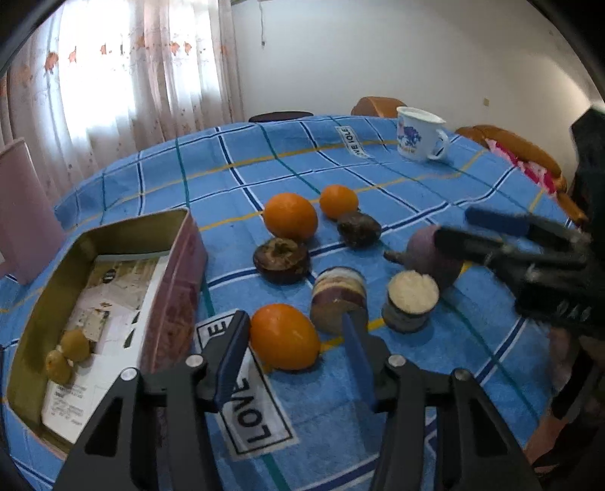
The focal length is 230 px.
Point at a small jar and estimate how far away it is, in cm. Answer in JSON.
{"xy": [339, 290], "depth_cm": 12.7}
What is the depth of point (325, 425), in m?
0.096
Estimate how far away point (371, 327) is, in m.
0.141
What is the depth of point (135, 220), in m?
0.170
